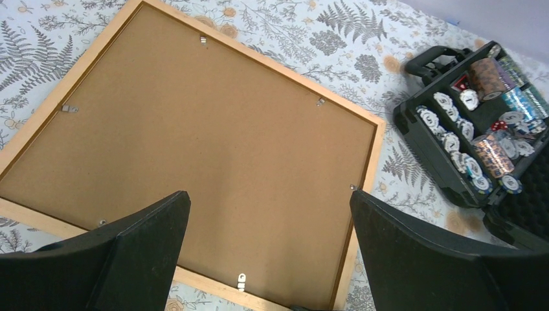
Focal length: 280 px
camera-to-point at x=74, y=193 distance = 12.5 inches.
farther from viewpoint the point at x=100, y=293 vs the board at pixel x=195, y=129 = The board at pixel x=195, y=129.
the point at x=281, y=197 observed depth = 15.5 inches.
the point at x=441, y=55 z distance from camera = 22.2 inches.
